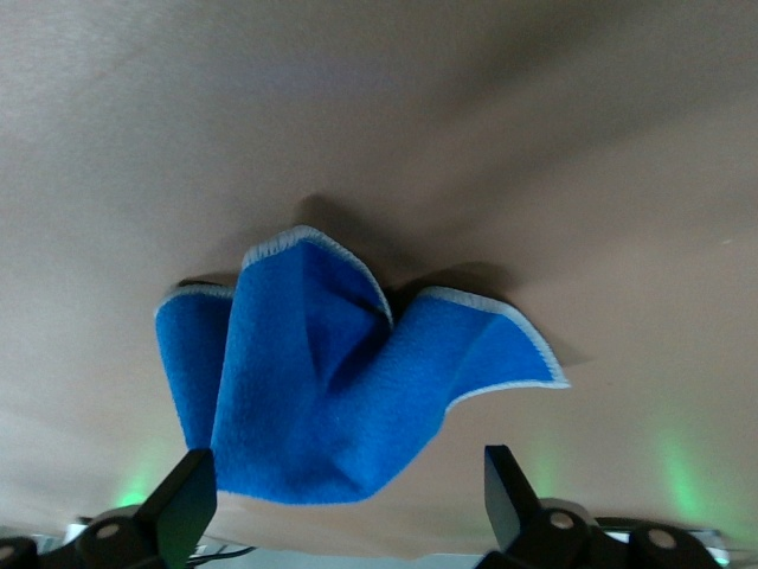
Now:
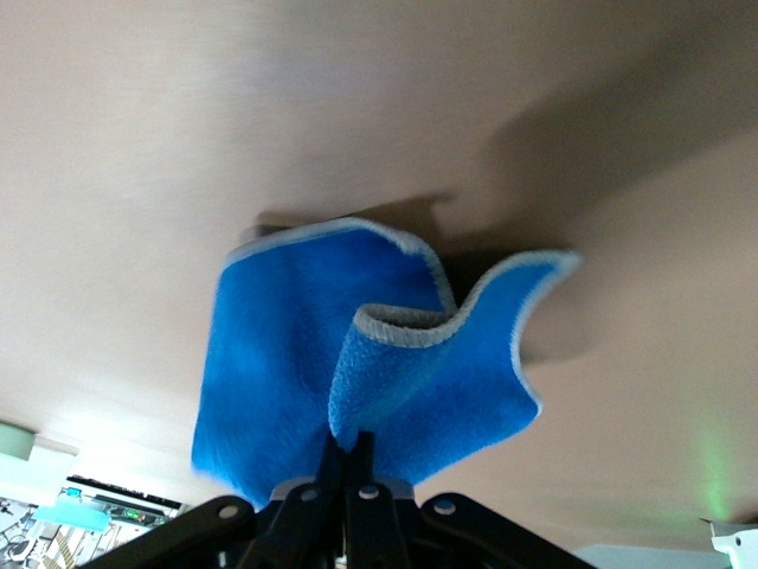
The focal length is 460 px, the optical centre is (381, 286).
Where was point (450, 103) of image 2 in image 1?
[434, 139]
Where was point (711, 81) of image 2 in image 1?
[634, 171]
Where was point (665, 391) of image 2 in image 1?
[534, 414]
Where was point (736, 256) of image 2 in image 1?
[616, 308]
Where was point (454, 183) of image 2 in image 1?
[414, 208]
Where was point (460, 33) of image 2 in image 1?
[462, 83]
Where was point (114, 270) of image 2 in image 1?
out of view
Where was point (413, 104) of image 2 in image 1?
[401, 132]
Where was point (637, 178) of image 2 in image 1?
[564, 233]
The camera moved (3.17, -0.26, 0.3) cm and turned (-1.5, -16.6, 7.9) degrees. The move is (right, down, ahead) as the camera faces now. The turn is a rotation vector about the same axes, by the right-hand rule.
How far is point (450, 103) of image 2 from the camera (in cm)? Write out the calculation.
Match in image 1: (434, 139)
Lens distortion: small
Corrected for the turn = (434, 139) rotated by (1.5, 16.6, -7.9) degrees = (554, 98)
Disparity in x = 554 - 450 = 104 px
Pixels from centre = 554 - 381 = 173 px
Depth = (focal length * move right - pixels from centre * move ahead) / disparity = (460 * 3.17 - 173 * 0.3) / 104 = (1458.2 - 51.9) / 104 = 1406.3 / 104 = 13.5 cm
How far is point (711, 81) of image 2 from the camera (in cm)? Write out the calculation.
Match in image 1: (634, 171)
Lens distortion: small
Corrected for the turn = (634, 171) rotated by (1.5, 16.6, -7.9) degrees = (824, 76)
Disparity in x = 824 - 711 = 113 px
Pixels from centre = 824 - 381 = 443 px
Depth = (focal length * move right - pixels from centre * move ahead) / disparity = (460 * 3.17 - 443 * 0.3) / 113 = (1458.2 - 132.9) / 113 = 1325.3 / 113 = 11.7 cm
